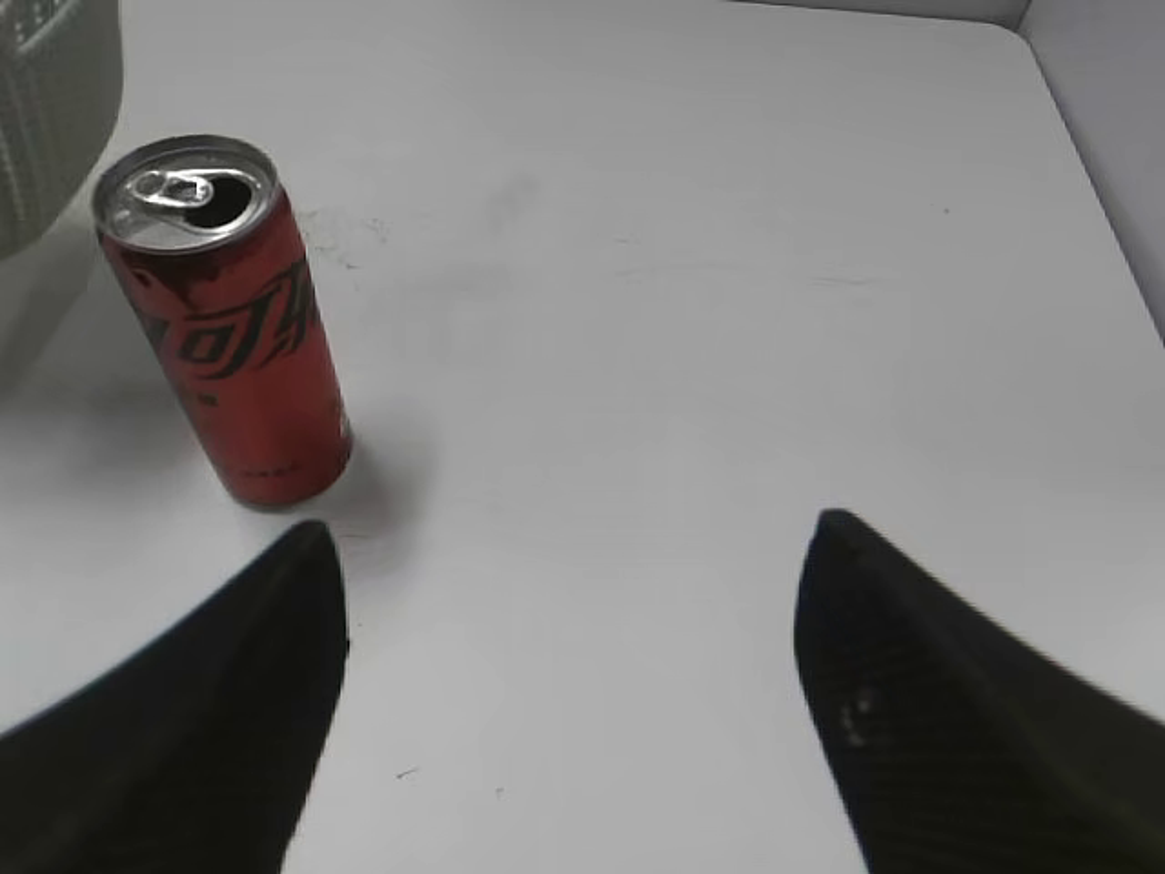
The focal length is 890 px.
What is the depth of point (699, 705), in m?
0.314
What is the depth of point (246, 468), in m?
0.336
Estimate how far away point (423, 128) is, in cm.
52.7
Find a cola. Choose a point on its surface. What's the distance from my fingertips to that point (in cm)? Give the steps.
Where the fingertips would meet: at (577, 591), depth ≈ 12.1 cm
Cola: at (228, 328), depth ≈ 28.0 cm
Forward = object depth − fingertip depth = 28.0 − 12.1 = 15.9 cm
Right of the fingertips ≈ -11.1 cm
Down from the fingertips ≈ -4.9 cm
Straight-line distance = √(forward² + right² + down²) = √(15.9² + (-11.1)² + (-4.9)²) = 20.0 cm
